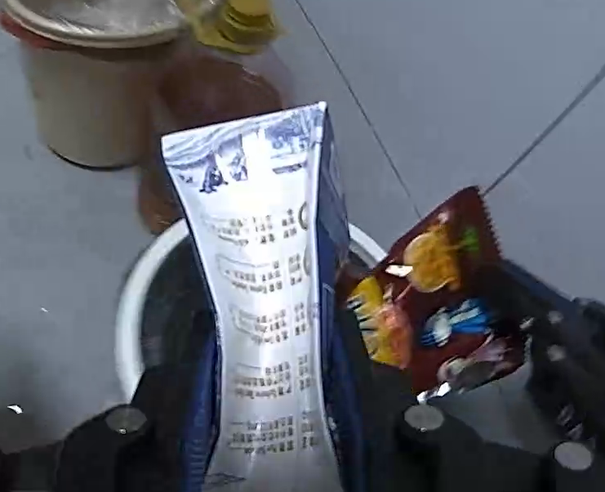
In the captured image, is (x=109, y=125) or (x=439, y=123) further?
(x=109, y=125)

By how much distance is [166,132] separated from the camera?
47.1 cm

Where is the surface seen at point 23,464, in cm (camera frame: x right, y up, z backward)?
(-4.7, -3.9, -7.0)

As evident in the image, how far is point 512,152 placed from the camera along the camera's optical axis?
0.320 meters

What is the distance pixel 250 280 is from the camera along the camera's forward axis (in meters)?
0.118

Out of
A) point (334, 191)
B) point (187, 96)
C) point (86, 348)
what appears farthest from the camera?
point (86, 348)

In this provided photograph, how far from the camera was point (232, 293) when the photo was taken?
0.383 feet

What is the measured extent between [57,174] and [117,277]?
17.9 centimetres

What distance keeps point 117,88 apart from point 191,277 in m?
0.248

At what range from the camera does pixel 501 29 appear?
0.985ft

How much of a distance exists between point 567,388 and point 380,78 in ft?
1.109

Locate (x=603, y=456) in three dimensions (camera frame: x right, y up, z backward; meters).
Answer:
(0.101, -0.073, -0.135)

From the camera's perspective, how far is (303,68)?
537mm

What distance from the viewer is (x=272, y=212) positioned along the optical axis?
0.403 feet

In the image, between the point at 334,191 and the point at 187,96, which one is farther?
the point at 187,96

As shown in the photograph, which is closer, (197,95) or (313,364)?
(313,364)

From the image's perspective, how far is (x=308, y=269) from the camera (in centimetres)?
11.9

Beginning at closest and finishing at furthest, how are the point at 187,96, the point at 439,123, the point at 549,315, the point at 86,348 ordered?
the point at 549,315, the point at 439,123, the point at 187,96, the point at 86,348

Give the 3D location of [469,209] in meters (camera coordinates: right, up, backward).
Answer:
(0.075, 0.015, -0.217)

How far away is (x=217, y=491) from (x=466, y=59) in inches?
13.16

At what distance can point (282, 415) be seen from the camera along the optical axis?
103 millimetres

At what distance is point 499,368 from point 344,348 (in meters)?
0.117

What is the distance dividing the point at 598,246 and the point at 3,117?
765 millimetres
